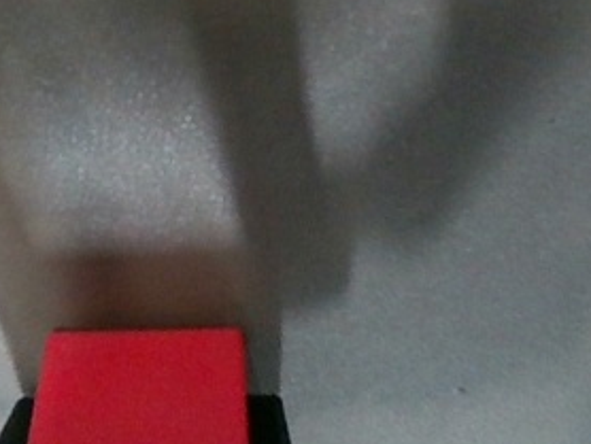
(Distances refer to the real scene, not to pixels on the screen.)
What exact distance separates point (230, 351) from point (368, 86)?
0.054 metres

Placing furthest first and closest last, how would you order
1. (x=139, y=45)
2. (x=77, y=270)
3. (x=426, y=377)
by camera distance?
(x=426, y=377)
(x=77, y=270)
(x=139, y=45)

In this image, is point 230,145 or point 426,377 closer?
point 230,145

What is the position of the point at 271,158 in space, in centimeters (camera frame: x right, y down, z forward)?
(-0.4, -1.0, 13.2)

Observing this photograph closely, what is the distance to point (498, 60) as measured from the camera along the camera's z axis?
0.125 m

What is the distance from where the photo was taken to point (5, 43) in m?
0.114

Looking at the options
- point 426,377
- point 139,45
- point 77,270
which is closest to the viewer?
point 139,45

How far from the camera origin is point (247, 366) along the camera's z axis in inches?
6.40

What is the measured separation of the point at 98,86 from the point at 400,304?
0.070 metres

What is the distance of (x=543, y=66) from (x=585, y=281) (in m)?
0.048

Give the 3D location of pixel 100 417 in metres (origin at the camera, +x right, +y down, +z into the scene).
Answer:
(-0.032, 0.032, 0.137)

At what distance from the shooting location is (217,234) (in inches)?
5.54

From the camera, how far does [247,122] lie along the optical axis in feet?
0.416

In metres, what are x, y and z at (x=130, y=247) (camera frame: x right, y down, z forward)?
(-0.028, 0.004, 0.140)

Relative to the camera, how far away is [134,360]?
146mm

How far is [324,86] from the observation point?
124mm

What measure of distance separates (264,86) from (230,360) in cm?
5.1

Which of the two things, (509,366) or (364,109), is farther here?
(509,366)

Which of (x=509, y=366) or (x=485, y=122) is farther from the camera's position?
(x=509, y=366)

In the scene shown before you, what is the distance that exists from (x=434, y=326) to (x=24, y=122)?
0.085 metres

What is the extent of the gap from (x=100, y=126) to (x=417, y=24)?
0.050m

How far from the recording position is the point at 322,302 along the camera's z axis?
0.504 ft

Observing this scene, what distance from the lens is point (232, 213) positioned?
0.453 ft
